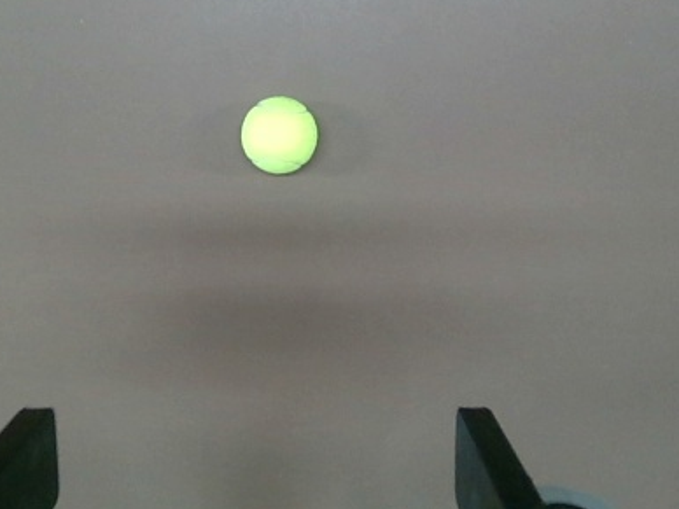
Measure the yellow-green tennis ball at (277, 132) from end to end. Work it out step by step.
True size ≈ 6.4 cm
Edges: (253, 108), (306, 162)
Size in the image = √((306 − 253)² + (162 − 108)²) = 76 px
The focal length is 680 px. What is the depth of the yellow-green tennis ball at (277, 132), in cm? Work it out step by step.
Distance from the camera = focal length × true size / size in the image = 680 × 6.4 / 76 = 57.3 cm
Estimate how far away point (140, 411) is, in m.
0.667
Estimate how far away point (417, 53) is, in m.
0.603
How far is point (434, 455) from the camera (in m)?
0.663
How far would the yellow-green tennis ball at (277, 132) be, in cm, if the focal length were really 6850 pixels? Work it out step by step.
Distance from the camera = focal length × true size / size in the image = 6850 × 6.4 / 76 = 576.8 cm
